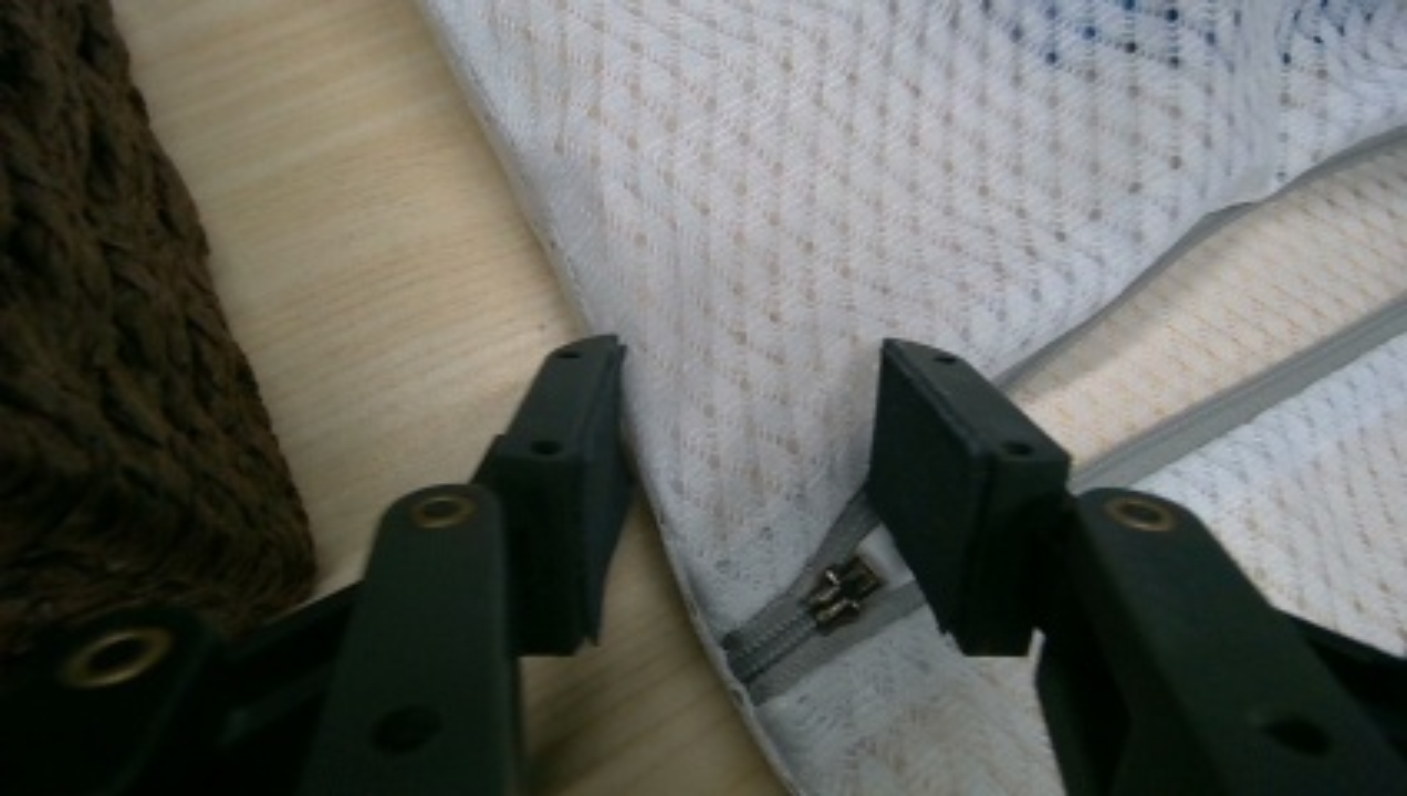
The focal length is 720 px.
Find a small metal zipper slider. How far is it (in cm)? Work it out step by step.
Pixel: (847, 582)
Edges: (814, 620), (868, 566)
Size in pixels = sqrt((868 - 814)^2 + (620 - 566)^2) = 76 px
True size ≈ 1.0 cm
Distance from the camera = focal length * true size / size in pixels = 720 * 1.0 / 76 = 9.5 cm
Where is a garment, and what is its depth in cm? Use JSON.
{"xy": [824, 177], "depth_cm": 11.8}
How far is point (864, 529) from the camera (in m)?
0.10
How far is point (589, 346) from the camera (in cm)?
9.6
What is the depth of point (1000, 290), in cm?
11.1
